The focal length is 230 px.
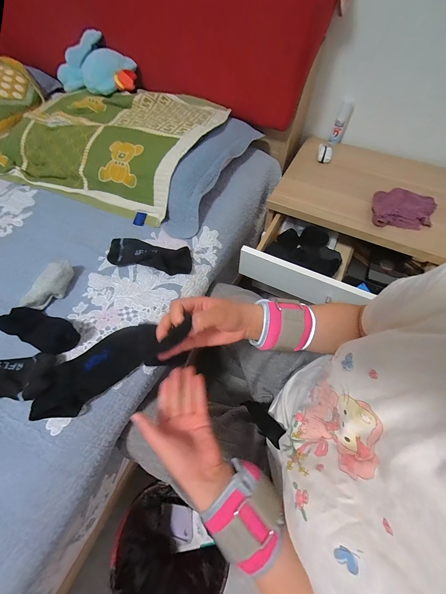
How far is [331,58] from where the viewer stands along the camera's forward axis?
0.740 meters

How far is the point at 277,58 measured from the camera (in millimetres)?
708

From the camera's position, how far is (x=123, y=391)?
412 mm

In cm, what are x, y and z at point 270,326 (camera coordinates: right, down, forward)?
(7.1, 4.4, 35.4)

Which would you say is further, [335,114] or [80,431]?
[335,114]

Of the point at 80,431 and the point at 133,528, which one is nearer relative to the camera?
the point at 80,431

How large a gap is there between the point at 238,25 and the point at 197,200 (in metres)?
0.539

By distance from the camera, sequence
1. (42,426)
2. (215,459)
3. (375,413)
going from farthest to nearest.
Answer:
(42,426) → (215,459) → (375,413)

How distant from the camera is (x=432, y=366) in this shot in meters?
0.180

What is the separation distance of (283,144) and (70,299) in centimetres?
74.4

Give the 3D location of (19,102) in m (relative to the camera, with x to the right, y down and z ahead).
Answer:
(-0.675, -0.645, 0.777)

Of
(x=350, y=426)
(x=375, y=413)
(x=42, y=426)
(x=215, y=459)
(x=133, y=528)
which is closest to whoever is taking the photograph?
(x=375, y=413)

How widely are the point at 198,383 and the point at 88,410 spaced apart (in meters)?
0.186

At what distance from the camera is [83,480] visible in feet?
1.188

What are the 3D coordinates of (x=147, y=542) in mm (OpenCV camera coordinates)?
(-190, 618, 590)

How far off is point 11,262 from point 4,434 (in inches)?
14.17

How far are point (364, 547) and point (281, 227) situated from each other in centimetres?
71.8

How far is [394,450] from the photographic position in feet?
0.587

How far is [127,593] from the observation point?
469 millimetres

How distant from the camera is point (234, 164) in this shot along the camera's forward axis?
2.218 feet

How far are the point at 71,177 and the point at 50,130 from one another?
0.429 ft

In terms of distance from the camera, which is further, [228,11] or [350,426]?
[228,11]

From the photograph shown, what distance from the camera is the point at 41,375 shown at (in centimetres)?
38.1
